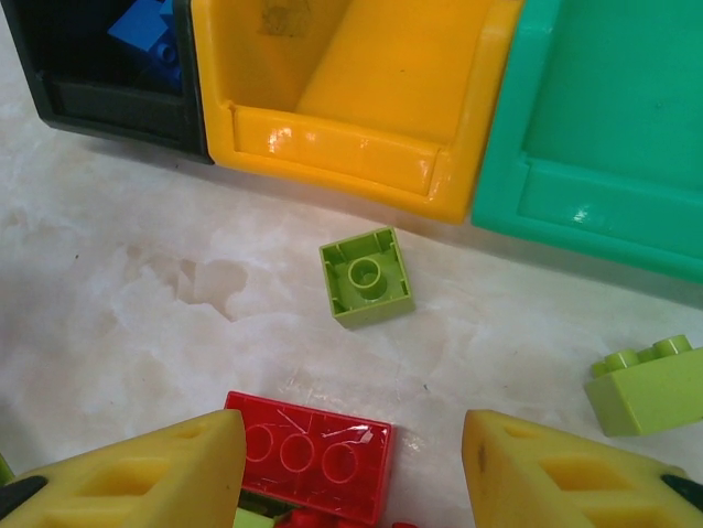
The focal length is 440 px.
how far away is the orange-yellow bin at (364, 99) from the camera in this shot Around 0.229 m.
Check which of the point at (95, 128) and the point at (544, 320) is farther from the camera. I'd go with the point at (95, 128).
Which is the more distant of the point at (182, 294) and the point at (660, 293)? The point at (182, 294) is more distant.
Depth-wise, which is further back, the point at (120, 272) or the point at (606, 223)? The farther one is the point at (120, 272).
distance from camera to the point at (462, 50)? Maybe 0.228 m.
